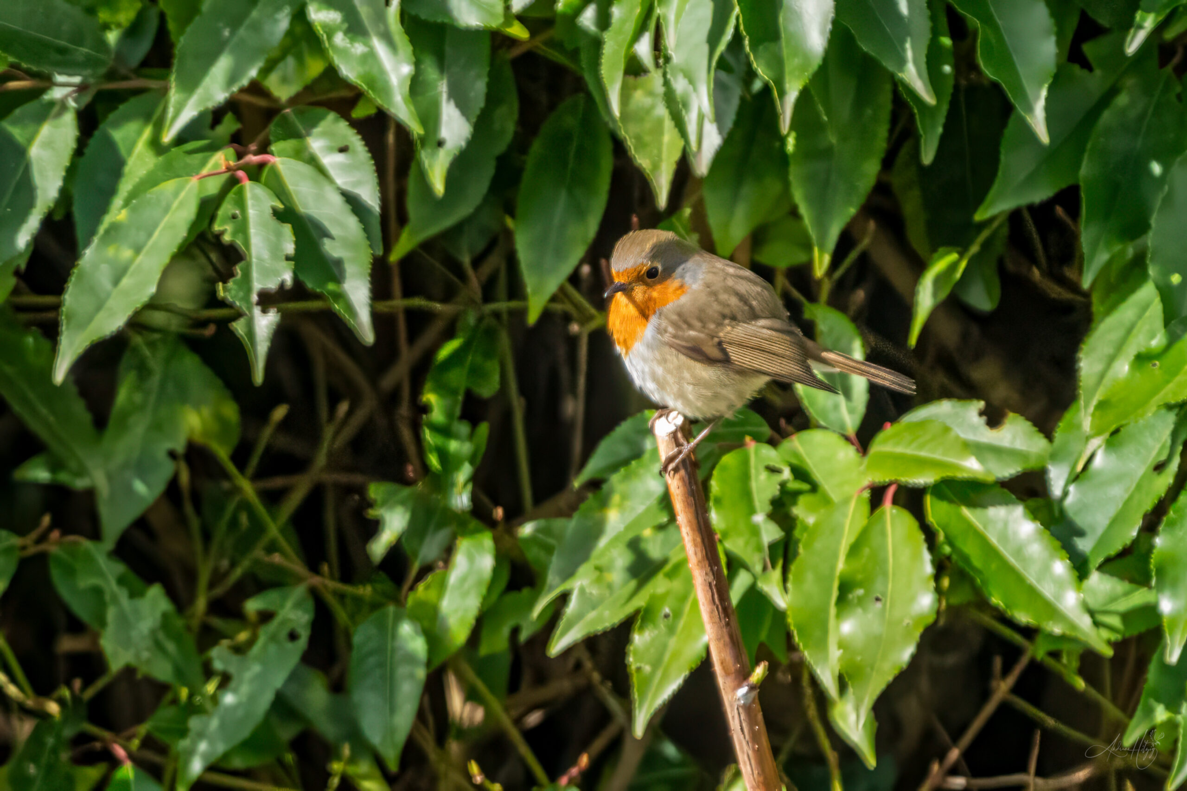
The robin is approximately 8.1 centimetres in width.
The true length of the green leaf at x=878, y=616, not its pixel size, is 10.6 centimetres.
The real width of the green leaf at x=878, y=616 is roughly 3.7 centimetres.
The maximum extent of the robin is roughly 12.0 centimetres.
The estimated distance from the robin at x=710, y=332 to the green leaf at x=878, y=616 is 14.3 centimetres.
